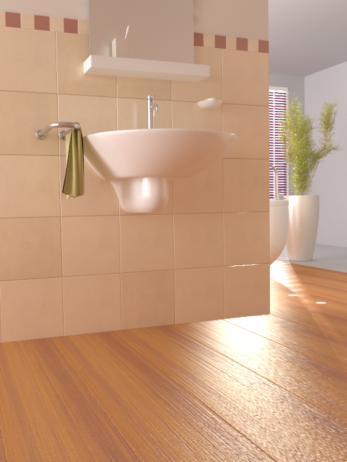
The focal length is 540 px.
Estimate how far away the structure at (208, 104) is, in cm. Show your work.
Edges: (199, 106), (221, 101)
True size ≈ 10.8 cm
Size in the image = sqrt((221 - 199)^2 + (106 - 101)^2) = 23 px
Distance from the camera = focal length * true size / size in the image = 540 * 10.8 / 23 = 253.6 cm
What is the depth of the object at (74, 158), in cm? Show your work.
Edges: (73, 128), (73, 197)
True size ≈ 28.4 cm
Size in the image = 197 - 128 = 69 px
Distance from the camera = focal length * true size / size in the image = 540 * 28.4 / 69 = 222.3 cm
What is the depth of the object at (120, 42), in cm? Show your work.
Edges: (128, 25), (127, 57)
True size ≈ 14.1 cm
Size in the image = sqrt((128 - 127)^2 + (57 - 25)^2) = 32 px
Distance from the camera = focal length * true size / size in the image = 540 * 14.1 / 32 = 237.9 cm
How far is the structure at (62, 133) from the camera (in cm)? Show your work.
Edges: (35, 135), (80, 126)
True size ≈ 18.5 cm
Size in the image = sqrt((80 - 35)^2 + (135 - 126)^2) = 46 px
Distance from the camera = focal length * true size / size in the image = 540 * 18.5 / 46 = 217.2 cm
